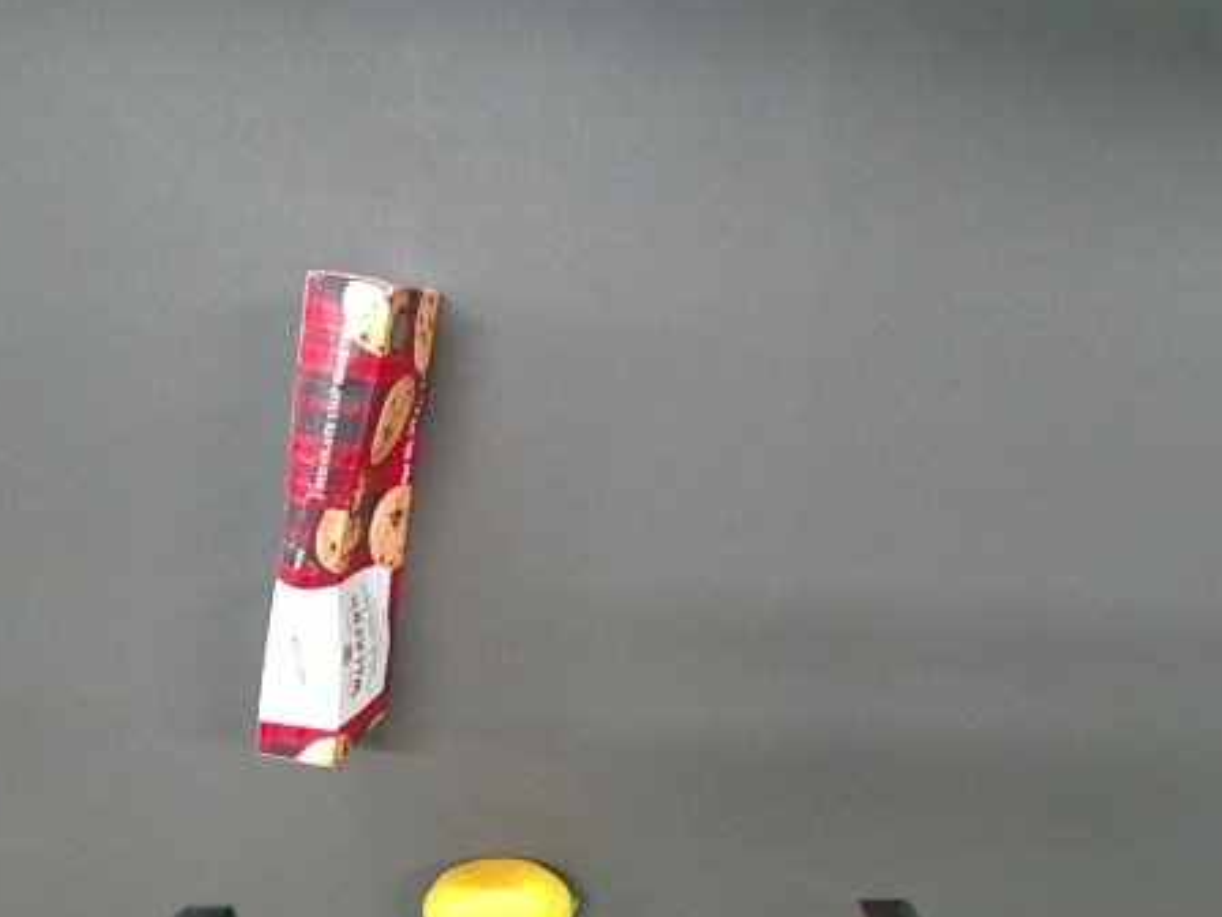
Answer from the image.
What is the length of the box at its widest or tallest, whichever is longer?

About 227 mm.

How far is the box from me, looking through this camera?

About 466 mm.

